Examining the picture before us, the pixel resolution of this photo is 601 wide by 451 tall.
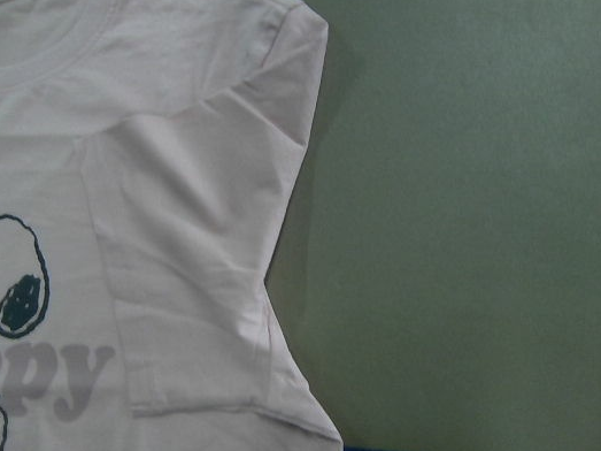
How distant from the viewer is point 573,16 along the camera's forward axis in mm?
288

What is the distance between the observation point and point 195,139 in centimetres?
32.6

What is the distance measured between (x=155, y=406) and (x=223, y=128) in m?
0.167

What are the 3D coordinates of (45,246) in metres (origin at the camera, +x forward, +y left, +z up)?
(0.337, 0.160, -0.013)

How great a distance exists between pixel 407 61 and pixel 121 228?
0.197 metres

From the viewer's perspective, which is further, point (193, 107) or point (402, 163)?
point (193, 107)

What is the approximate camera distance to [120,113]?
0.341 meters

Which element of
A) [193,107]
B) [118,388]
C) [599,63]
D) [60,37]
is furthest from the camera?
[60,37]

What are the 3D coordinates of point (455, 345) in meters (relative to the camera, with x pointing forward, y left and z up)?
(0.274, -0.081, -0.062)

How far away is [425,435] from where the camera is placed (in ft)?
0.884

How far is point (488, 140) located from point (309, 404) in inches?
6.74

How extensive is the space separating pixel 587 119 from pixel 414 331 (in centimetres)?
14.4

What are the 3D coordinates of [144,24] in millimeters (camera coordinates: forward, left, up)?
(348, 101, 130)

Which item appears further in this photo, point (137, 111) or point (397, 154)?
point (137, 111)

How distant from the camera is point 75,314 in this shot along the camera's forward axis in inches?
12.77

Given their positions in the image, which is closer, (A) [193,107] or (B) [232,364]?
(B) [232,364]

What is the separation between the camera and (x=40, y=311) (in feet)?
1.082

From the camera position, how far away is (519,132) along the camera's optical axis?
284 millimetres

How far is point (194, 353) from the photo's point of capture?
0.302m

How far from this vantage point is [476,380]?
10.57 inches

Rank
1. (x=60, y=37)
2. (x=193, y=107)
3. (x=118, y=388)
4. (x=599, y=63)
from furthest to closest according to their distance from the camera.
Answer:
(x=60, y=37), (x=193, y=107), (x=118, y=388), (x=599, y=63)

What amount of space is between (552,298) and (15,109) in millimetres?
351

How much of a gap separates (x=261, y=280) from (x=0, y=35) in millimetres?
258
